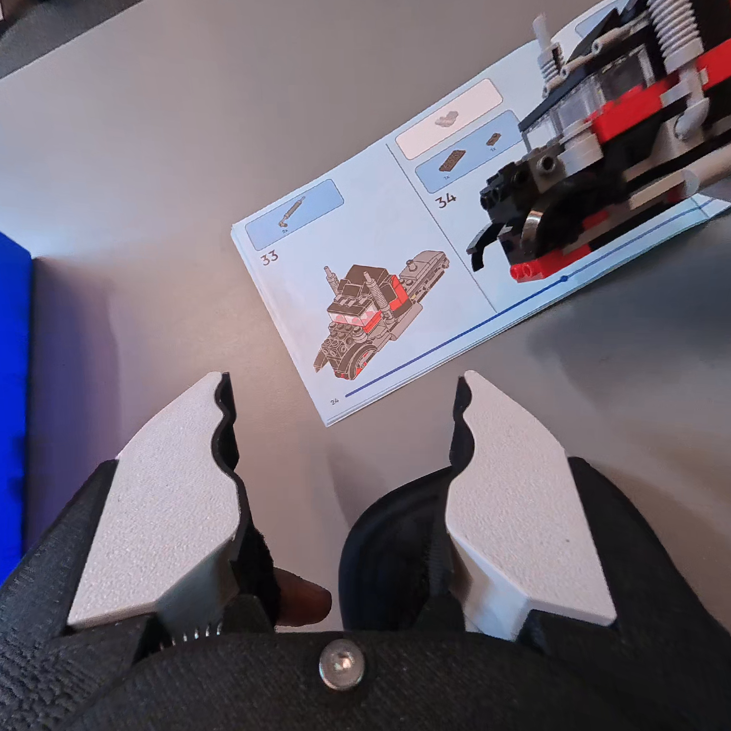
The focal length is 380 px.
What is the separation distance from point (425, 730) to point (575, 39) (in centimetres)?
29.4

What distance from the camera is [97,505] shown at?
71 mm

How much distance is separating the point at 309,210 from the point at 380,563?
0.18 meters

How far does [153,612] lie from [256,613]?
0.054 ft

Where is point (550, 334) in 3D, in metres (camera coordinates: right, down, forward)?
(0.083, -0.012, 0.183)

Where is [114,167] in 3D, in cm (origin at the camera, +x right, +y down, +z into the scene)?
(-16.2, -12.3, 24.9)

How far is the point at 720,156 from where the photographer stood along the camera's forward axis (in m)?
0.11

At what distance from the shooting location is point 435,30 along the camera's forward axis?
0.24 m

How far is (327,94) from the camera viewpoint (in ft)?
0.79

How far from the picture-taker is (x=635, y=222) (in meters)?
0.12

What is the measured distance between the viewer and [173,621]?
5.6 centimetres

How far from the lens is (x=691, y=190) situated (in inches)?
4.50

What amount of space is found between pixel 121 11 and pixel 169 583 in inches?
15.36

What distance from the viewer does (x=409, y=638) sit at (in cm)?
4.9

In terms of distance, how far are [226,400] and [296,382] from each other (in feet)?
0.26

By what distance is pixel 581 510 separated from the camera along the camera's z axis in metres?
0.07

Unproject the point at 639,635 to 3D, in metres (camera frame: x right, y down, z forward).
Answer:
(0.039, 0.040, 0.055)
